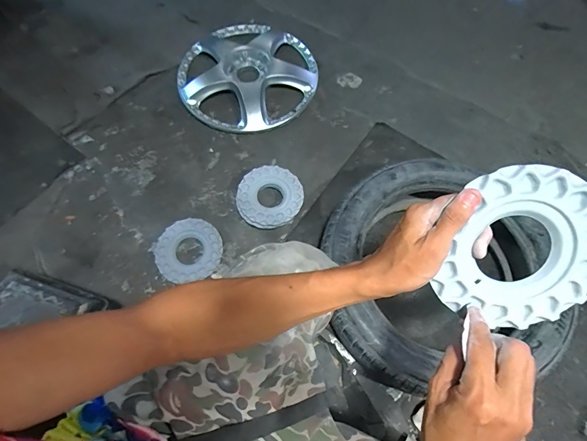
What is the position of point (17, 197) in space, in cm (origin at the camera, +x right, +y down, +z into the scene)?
(-81.3, -6.8, 98.7)

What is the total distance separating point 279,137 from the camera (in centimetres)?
98.7

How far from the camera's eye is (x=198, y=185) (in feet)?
3.067

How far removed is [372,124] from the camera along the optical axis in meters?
1.012

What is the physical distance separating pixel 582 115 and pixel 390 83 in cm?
62.4

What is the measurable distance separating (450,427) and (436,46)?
1192 mm

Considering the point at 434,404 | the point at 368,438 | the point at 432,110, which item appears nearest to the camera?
the point at 434,404

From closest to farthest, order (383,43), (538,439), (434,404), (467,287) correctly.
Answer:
(434,404) < (467,287) < (538,439) < (383,43)

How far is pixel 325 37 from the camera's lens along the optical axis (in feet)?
3.782

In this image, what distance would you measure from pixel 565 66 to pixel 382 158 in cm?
79.8

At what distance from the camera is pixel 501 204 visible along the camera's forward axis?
0.310m

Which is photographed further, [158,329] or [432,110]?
[432,110]

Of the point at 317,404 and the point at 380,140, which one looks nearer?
the point at 317,404

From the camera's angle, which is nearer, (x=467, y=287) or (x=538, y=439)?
(x=467, y=287)

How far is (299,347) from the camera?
41.7 centimetres

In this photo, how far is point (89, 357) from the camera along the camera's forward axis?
0.262 metres

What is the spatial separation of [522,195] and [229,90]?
3.012 ft

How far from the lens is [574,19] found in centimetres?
121.7

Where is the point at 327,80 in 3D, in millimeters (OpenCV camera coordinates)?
(109, -447, 1060)

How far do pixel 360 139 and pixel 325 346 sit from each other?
23.33 inches

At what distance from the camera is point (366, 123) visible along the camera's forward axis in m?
1.013

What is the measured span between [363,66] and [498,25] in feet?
1.847

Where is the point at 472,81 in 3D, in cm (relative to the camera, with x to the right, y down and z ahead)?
(58.2, -45.2, 107.4)
